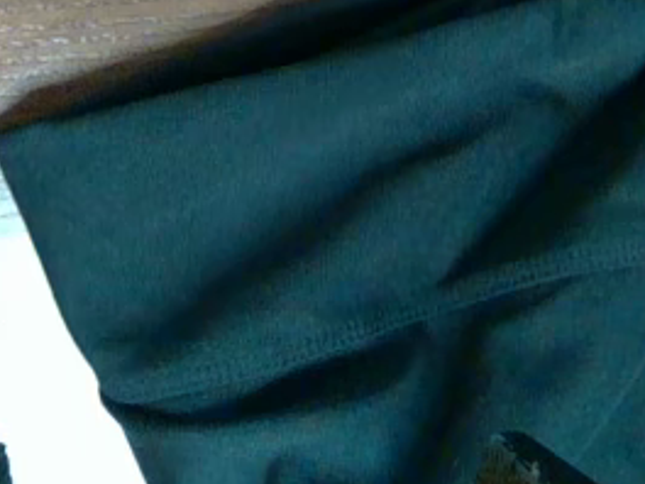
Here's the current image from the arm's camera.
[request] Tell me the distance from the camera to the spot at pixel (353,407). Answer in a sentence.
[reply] The range from the camera to the spot at pixel (353,407) is 0.216 m.
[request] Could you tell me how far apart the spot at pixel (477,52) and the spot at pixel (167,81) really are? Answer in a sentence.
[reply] A string stretched from the spot at pixel (477,52) to the spot at pixel (167,81) would measure 0.080 m.
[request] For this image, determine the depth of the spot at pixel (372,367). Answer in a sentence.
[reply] In this image, the depth of the spot at pixel (372,367) is roughly 0.219 m.
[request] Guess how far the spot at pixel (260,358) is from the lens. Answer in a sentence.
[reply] Along the camera's viewing axis, the spot at pixel (260,358) is 0.208 m out.
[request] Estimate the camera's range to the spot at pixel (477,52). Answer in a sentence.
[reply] The spot at pixel (477,52) appears at a camera distance of 0.208 m.
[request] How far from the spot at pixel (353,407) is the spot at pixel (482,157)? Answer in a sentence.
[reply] Measured point to point, the spot at pixel (482,157) and the spot at pixel (353,407) are 0.075 m apart.
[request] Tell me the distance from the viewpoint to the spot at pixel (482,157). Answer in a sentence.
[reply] Relative to the camera, the spot at pixel (482,157) sits at a depth of 0.217 m.
